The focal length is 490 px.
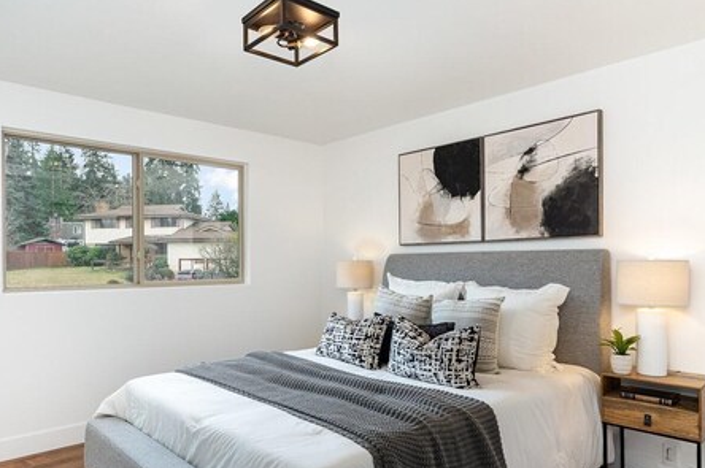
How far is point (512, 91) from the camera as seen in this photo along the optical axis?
3.64 meters

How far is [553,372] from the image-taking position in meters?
2.84

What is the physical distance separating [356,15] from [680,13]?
1595 mm

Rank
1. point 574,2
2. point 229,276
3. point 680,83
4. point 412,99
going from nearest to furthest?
point 574,2 → point 680,83 → point 412,99 → point 229,276

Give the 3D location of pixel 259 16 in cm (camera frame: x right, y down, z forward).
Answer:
(-39, -90, 204)

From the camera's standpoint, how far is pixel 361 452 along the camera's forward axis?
5.42 feet

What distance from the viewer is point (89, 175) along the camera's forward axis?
143 inches

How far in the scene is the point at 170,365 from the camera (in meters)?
3.86

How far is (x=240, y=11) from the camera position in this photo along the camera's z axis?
240 centimetres

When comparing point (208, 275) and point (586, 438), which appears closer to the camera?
point (586, 438)

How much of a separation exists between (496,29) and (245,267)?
2870 millimetres

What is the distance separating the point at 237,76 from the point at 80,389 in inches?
98.2

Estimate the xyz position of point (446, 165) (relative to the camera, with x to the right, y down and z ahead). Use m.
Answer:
(0.74, -0.54, 3.98)

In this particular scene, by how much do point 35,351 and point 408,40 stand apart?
10.4 ft

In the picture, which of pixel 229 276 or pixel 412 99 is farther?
pixel 229 276

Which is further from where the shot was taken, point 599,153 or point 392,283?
point 392,283

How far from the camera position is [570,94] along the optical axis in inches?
133

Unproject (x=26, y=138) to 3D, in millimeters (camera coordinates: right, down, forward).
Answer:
(-2328, -678, 3333)

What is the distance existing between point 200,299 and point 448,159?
2.36m

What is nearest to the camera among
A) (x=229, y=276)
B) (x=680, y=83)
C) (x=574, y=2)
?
(x=574, y=2)

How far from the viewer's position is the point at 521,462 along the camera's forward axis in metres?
2.25

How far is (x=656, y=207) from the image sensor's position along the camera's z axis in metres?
3.03

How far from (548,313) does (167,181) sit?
309 centimetres
